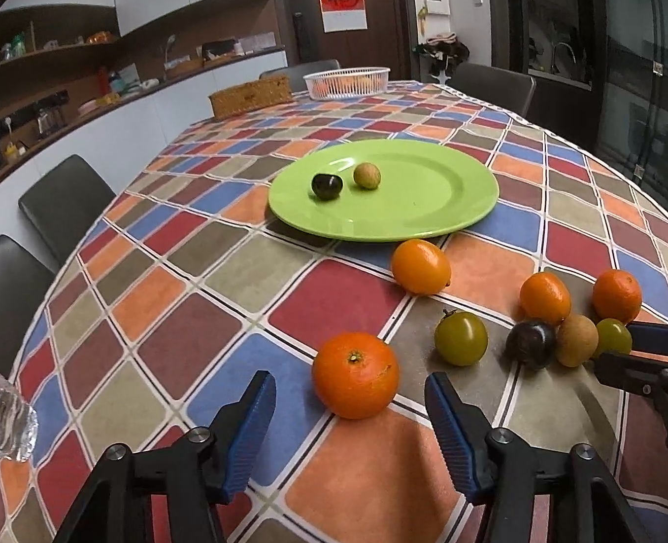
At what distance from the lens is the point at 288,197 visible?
10.90 inches

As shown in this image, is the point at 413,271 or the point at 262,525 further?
the point at 413,271

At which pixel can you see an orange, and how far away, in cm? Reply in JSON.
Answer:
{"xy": [355, 375], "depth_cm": 12.0}

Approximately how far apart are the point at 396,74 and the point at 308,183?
2.394 m

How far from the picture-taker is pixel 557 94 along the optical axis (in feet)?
4.935

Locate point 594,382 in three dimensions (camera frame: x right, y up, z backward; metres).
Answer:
(0.148, -0.059, -0.116)

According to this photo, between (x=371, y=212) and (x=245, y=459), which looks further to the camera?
(x=371, y=212)

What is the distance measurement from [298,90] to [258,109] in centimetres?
36.9

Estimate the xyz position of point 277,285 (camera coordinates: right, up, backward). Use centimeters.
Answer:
(-4.0, -1.0, -21.2)

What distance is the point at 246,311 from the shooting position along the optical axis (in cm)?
19.8

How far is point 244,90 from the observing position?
792 mm

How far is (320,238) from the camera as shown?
248 mm

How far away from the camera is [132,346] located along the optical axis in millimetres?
189

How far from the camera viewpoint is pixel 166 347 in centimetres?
18.4

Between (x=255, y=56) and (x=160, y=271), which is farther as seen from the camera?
(x=255, y=56)

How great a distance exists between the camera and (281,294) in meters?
0.205

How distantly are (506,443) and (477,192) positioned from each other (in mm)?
233

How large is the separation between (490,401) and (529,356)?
0.101 feet
